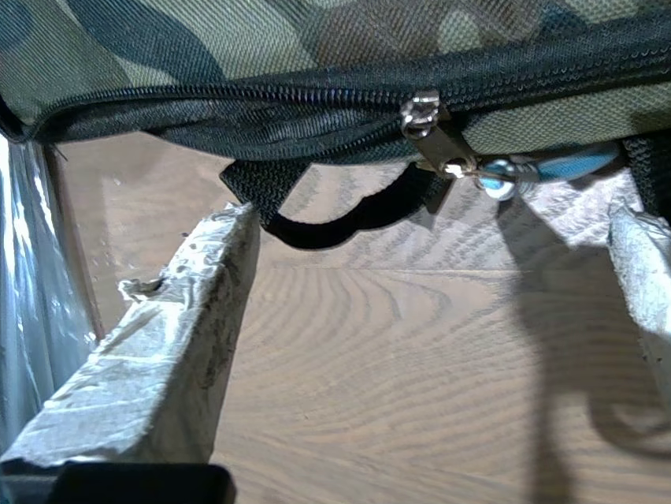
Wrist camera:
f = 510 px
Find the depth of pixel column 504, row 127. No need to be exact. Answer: 13 centimeters
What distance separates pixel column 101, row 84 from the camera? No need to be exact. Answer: 17 centimeters
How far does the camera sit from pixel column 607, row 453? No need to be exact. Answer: 26 centimeters
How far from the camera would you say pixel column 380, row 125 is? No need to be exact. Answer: 14 centimeters
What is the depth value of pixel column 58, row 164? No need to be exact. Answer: 50 centimeters
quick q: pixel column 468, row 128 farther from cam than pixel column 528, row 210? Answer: no
